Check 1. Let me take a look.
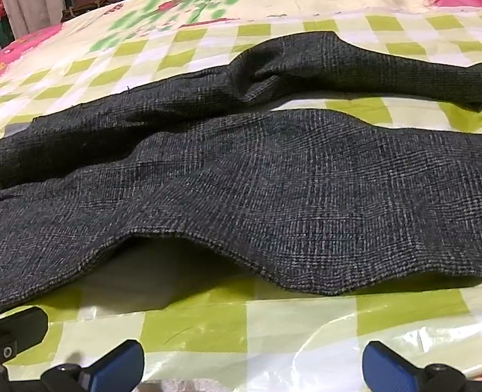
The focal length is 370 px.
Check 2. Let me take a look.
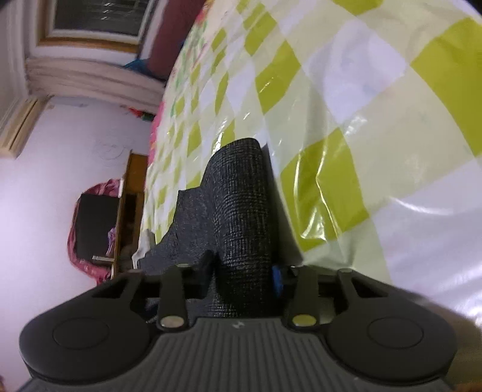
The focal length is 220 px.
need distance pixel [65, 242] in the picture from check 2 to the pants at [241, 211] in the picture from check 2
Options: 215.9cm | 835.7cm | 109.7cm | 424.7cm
215.9cm

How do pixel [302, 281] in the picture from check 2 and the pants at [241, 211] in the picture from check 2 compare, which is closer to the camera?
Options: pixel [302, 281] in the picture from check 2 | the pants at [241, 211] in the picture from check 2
pixel [302, 281] in the picture from check 2

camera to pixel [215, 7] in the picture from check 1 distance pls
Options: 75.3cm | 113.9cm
75.3cm

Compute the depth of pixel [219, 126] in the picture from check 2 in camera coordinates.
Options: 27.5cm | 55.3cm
27.5cm

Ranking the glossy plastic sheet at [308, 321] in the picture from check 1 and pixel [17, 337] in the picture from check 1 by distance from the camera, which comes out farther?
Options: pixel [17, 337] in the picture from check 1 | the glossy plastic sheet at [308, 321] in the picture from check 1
the glossy plastic sheet at [308, 321] in the picture from check 1

